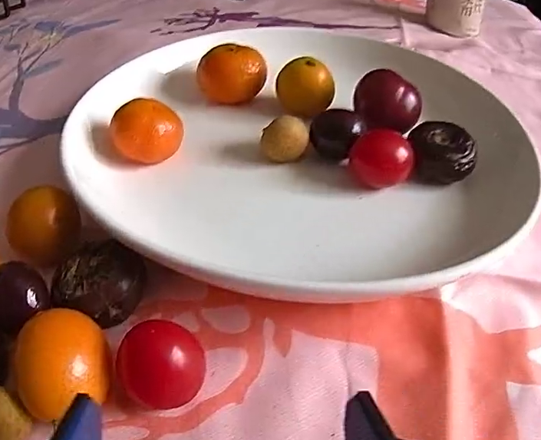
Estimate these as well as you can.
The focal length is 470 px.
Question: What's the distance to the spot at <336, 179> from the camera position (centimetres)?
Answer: It's roughly 24.4 cm from the lens.

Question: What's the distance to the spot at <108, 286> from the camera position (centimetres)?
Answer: It's roughly 17.1 cm from the lens.

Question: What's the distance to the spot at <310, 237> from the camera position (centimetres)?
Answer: It's roughly 21.1 cm from the lens.

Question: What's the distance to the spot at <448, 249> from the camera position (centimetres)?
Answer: It's roughly 20.2 cm from the lens.

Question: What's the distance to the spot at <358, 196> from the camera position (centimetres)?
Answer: It's roughly 23.4 cm from the lens.

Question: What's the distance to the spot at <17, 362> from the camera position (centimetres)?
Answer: It's roughly 13.6 cm from the lens.

